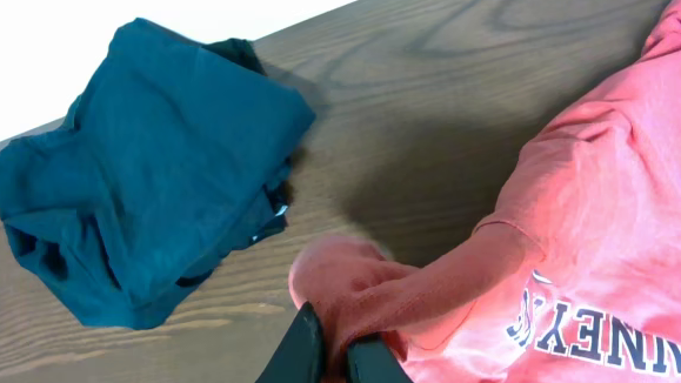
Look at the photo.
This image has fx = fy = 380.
### Depth estimate for the spot at <411, 215>, please. Tell me briefly.
I'd say 38.4 cm.

### The spot at <434, 0> or the spot at <405, 197>: which one is nearer the camera? Tell me briefly.
The spot at <405, 197> is the nearer one.

### How long would a straight line from the spot at <71, 42> to the spot at <411, 215> be? Tell me briefly.
Roughly 45.2 cm.

### Tell me how far into the scene the spot at <344, 148> sits, measured from the camera. Tell me briefly.
42.6 cm or so.

### How much further from the camera does the spot at <375, 62> appear to be than the spot at <673, 148>? Tell me briefly.
13.7 cm.

### What distance is the spot at <71, 42> from the camera at? Tell me briefly.
Its depth is about 45.0 cm.

